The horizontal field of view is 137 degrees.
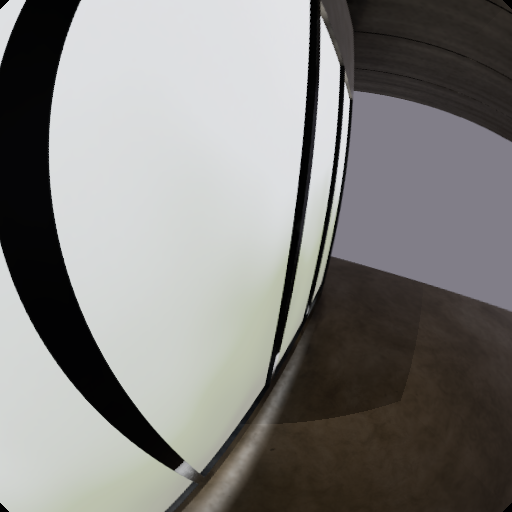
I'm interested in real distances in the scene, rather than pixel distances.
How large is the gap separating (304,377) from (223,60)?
209.5 cm

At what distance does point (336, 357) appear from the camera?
191.0 cm

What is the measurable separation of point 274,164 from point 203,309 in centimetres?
43.4

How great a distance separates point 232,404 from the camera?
2.725 ft

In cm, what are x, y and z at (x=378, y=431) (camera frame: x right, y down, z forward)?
(98.6, 141.3, 110.9)

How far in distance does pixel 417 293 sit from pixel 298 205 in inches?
143.89

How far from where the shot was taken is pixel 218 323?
20.78 inches

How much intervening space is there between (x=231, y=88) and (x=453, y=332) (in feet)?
12.310

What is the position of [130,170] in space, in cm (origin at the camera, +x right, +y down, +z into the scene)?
(-15.6, -10.6, 22.0)

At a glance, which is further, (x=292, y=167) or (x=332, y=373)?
(x=332, y=373)

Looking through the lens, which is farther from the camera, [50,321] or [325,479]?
[325,479]

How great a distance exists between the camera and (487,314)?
232.5cm

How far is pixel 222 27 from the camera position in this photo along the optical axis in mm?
227

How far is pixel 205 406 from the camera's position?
0.580 metres

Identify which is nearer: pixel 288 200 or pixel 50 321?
pixel 50 321

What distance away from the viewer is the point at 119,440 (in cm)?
25.8

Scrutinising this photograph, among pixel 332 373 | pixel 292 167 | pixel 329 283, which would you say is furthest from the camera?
pixel 329 283

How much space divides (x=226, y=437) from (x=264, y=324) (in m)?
0.791

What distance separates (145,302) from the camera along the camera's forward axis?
0.979ft

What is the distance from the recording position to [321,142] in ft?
3.303

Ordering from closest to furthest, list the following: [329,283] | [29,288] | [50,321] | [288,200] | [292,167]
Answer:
1. [29,288]
2. [50,321]
3. [292,167]
4. [288,200]
5. [329,283]

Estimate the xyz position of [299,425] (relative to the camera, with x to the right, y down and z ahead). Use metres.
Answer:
(0.332, 1.292, 1.253)

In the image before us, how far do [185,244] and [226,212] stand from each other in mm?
125
